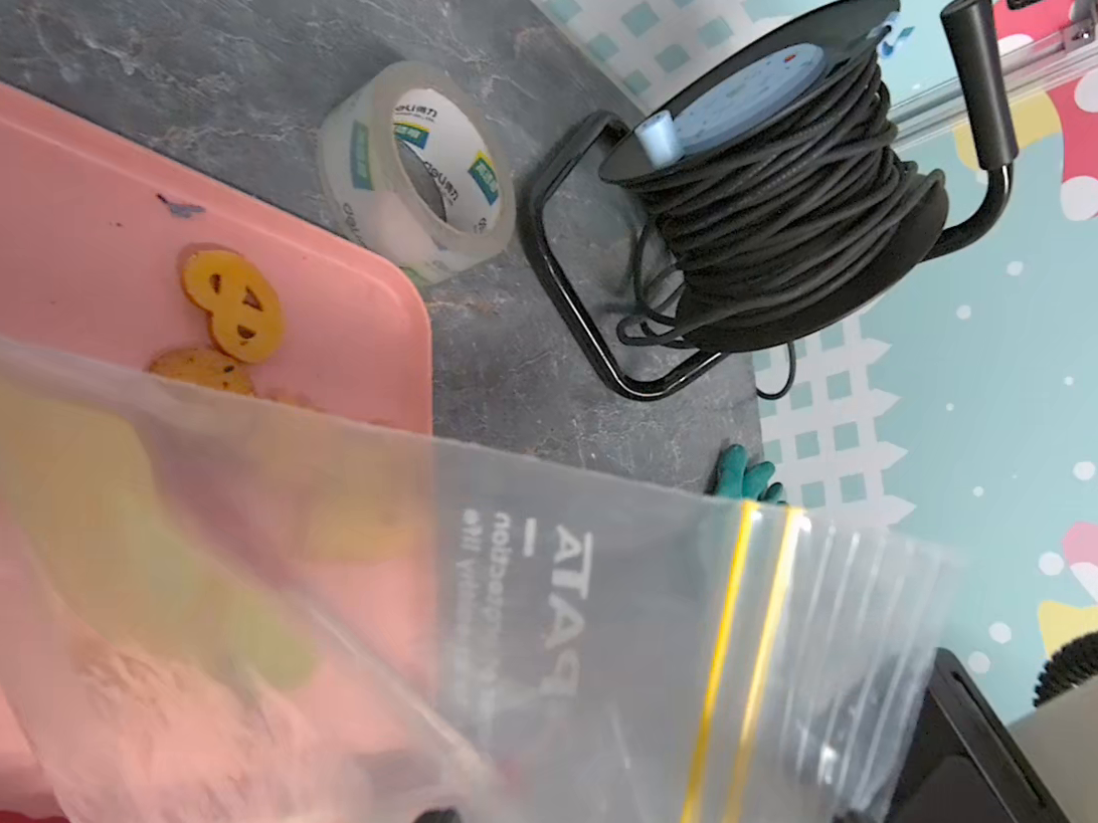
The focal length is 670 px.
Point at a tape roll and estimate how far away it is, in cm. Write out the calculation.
Pixel: (421, 132)
Edge pixels: (342, 217), (489, 133)
Size in the image = sqrt((489 - 342)**2 + (217 - 133)**2) = 169 px
Actual size ~ 10.2 cm
Depth = focal length * actual size / size in the image = 670 * 10.2 / 169 = 40.4 cm
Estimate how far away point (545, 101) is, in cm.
55.4
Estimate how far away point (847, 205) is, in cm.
44.8
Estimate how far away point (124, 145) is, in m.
0.275
